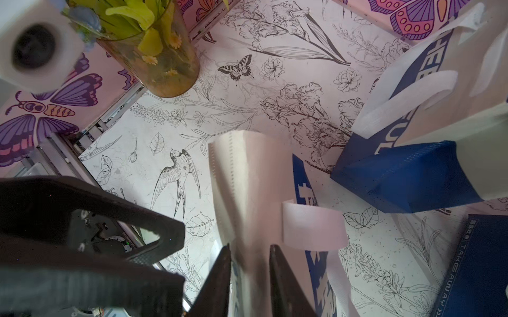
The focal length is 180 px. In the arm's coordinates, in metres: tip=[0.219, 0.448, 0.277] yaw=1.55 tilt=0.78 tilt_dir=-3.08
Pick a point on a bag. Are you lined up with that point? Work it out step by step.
Bag: at (422, 159)
Spot straight below the gripper: (251, 255)
Error right in the image ≈ 0.189 m
Error up in the image ≈ 0.079 m
Image right, in the arm's axes = (cos(yaw), sin(yaw)) = (cos(1.55), sin(1.55)) = (0.021, 1.000)
Image up, in the arm's axes = (-sin(yaw), cos(yaw)) = (-1.000, 0.021)
Move = error right · image right + error up · image up = 0.189 · (0.021, 1.000) + 0.079 · (-1.000, 0.021) = (-0.075, 0.191) m
Target = tip + move = (0.219, 0.448) + (-0.075, 0.191) = (0.144, 0.639) m
Distance to move = √((-0.075)² + 0.191²) = 0.205 m
Lined up (within 0.02 m)? 0.205 ≥ 0.02, so no
